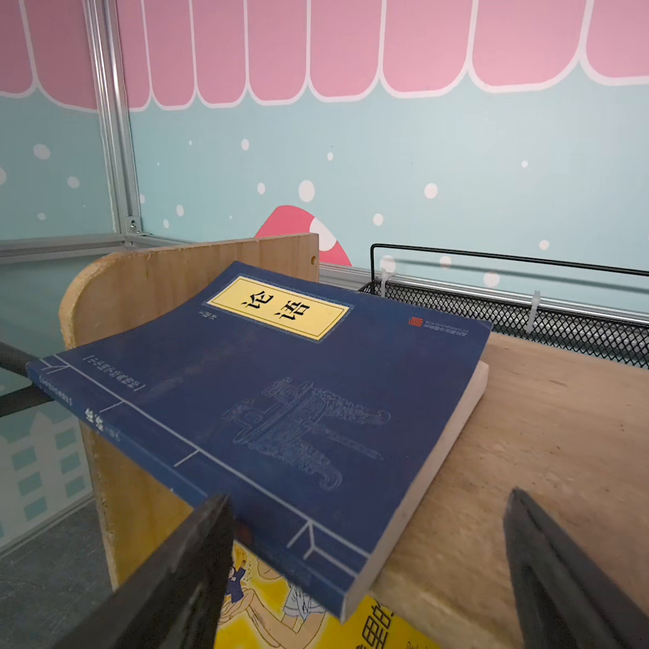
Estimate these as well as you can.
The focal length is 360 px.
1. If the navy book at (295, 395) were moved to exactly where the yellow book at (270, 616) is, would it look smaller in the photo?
yes
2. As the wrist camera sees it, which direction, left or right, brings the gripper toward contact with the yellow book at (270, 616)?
left
